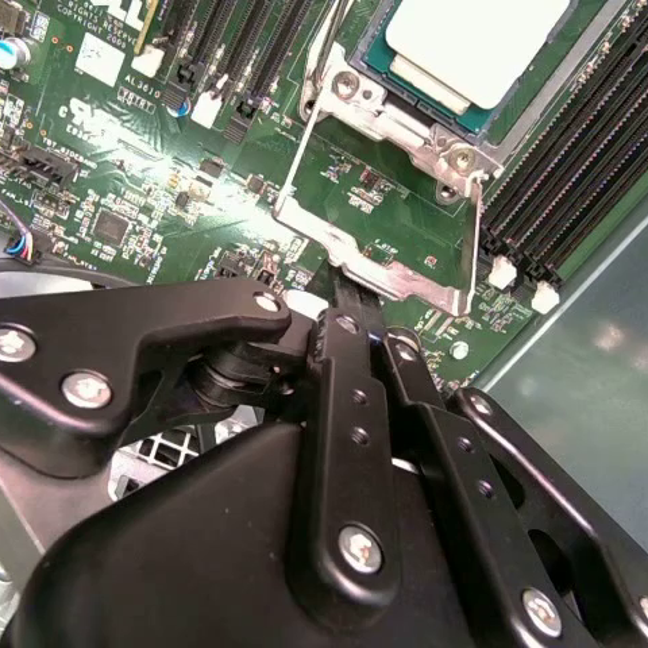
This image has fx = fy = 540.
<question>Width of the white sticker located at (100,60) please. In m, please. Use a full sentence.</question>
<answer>The span of the white sticker located at (100,60) from edge to edge is 0.013 m.</answer>
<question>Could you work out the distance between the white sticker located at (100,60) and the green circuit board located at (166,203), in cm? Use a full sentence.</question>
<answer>As the crow flies, the white sticker located at (100,60) to the green circuit board located at (166,203) is 5.0 cm.</answer>
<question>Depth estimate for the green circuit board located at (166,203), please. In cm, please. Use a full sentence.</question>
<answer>Looking through the camera, the green circuit board located at (166,203) is about 19.5 cm away.</answer>
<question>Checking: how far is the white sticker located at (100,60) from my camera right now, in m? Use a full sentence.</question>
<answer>Measured from the camera, the white sticker located at (100,60) is 0.170 m away.</answer>
